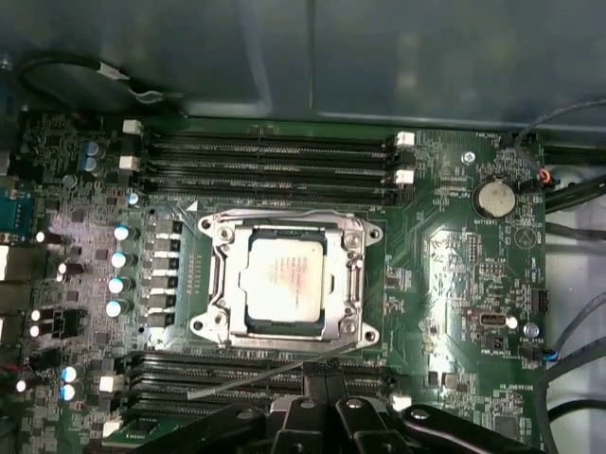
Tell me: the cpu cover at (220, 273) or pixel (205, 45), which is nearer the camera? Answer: pixel (205, 45)
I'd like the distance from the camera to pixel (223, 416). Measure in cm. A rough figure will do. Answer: 10
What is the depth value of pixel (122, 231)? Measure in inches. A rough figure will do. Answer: 8
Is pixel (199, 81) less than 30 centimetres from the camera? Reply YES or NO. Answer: YES
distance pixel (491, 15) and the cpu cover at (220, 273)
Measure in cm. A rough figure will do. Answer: 16
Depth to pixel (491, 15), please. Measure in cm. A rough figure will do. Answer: 12
